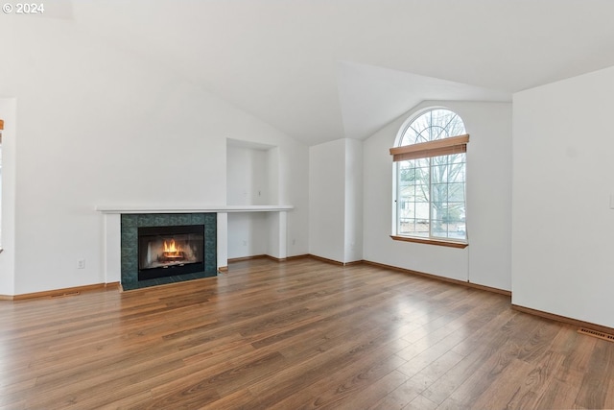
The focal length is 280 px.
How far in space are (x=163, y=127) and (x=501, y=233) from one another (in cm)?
493

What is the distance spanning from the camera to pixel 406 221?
15.6 ft

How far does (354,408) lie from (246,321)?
4.68ft

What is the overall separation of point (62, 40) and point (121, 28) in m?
0.76

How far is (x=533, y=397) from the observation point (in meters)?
1.64

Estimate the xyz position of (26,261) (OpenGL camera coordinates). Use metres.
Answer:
(-3.34, -0.67, -3.29)

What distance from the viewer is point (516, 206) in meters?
3.00

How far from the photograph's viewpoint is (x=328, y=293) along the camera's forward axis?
3529 mm

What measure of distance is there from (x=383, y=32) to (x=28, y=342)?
410 centimetres

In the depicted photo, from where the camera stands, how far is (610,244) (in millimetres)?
2443

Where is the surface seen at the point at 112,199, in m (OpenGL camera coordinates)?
(-2.67, 0.08, -3.80)

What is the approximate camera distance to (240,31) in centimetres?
308

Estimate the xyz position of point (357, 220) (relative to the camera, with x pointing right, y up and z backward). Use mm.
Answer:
(966, -294, -5293)

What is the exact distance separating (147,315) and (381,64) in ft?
12.1

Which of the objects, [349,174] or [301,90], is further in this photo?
[349,174]

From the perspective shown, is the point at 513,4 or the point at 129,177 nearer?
the point at 513,4

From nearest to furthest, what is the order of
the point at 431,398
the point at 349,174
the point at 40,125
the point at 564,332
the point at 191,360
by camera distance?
the point at 431,398 → the point at 191,360 → the point at 564,332 → the point at 40,125 → the point at 349,174

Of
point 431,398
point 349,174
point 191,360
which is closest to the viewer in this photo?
point 431,398

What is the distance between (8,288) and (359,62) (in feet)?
16.0

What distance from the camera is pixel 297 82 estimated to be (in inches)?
152

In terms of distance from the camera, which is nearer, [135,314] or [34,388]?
[34,388]

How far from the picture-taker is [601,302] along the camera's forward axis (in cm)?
249

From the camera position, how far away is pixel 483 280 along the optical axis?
3.70m
